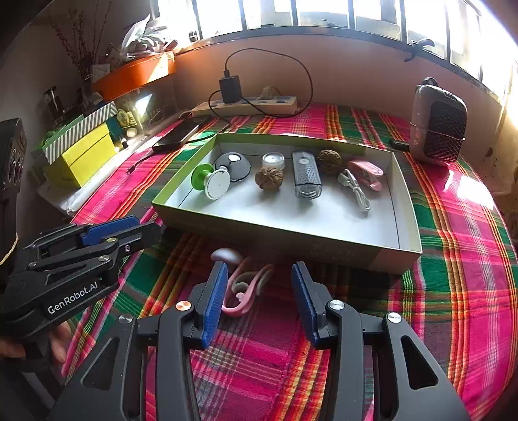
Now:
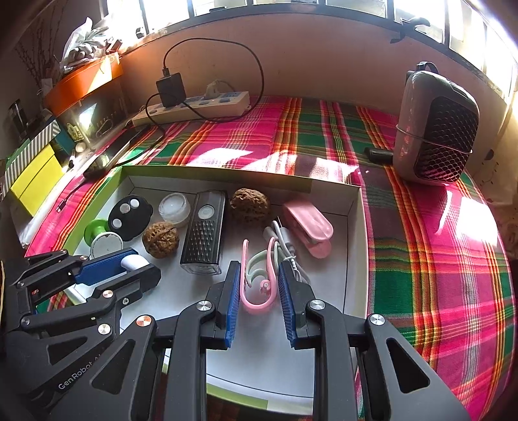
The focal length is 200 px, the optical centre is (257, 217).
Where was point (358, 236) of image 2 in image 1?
[396, 176]
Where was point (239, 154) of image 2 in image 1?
hidden
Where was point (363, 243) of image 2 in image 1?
[400, 176]
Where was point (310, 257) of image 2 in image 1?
[370, 191]
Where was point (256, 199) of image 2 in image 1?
[336, 155]
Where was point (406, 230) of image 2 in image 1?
[422, 186]
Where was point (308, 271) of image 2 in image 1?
[369, 198]
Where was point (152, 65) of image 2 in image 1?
[204, 68]
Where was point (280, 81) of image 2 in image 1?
[319, 91]
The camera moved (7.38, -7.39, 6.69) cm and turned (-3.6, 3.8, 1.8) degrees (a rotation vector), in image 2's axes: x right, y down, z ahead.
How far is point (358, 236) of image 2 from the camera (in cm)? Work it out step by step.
Same point in image 1: (396, 176)
Lens distortion: too large to triangulate
Depth ≈ 11.9 cm
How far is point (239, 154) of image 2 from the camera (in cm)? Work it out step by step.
Same point in image 1: hidden, so can't triangulate
Depth ≈ 22.7 cm
